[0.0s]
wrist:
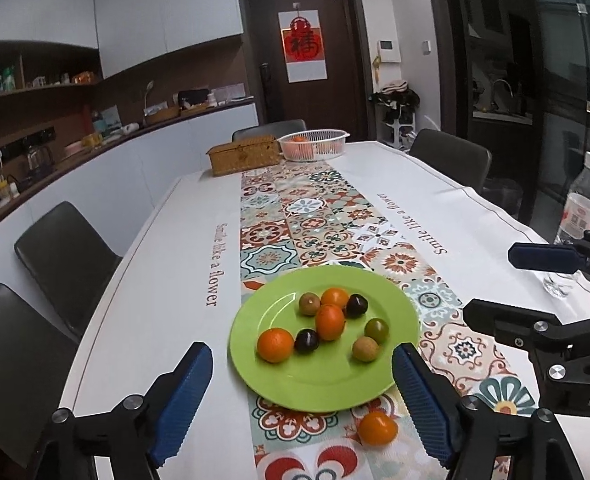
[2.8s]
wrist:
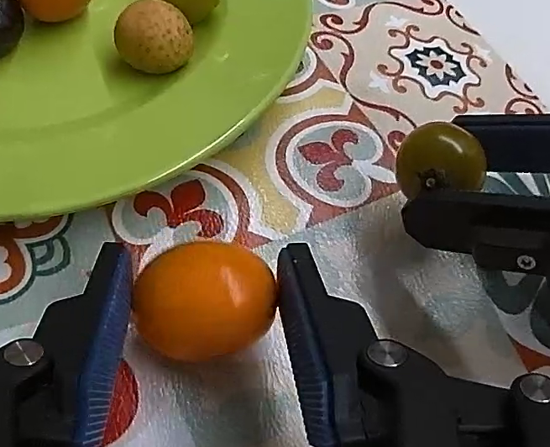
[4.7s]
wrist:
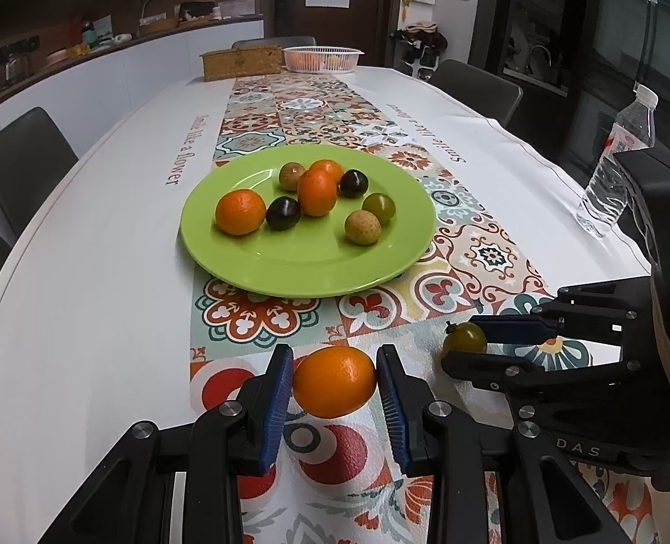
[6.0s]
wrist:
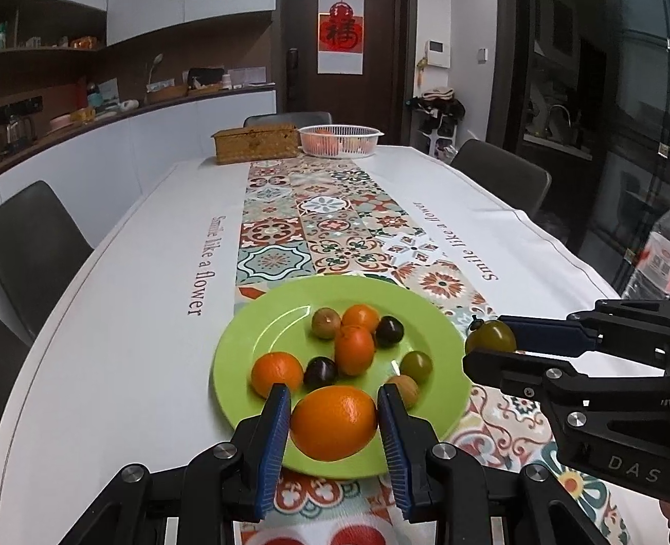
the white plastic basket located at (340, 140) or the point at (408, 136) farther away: the point at (408, 136)
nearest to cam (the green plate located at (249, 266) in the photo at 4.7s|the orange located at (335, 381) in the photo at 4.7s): the orange
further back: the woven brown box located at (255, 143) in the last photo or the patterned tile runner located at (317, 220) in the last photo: the woven brown box
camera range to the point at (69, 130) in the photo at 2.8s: 151 mm
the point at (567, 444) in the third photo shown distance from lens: 70 mm
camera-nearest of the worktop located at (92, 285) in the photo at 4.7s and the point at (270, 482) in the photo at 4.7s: the point at (270, 482) in the photo at 4.7s
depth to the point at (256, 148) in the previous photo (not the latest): 359 mm
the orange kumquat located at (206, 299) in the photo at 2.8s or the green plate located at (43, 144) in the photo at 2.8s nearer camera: the orange kumquat
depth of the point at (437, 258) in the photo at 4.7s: 235 mm
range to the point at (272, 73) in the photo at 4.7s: 777 mm
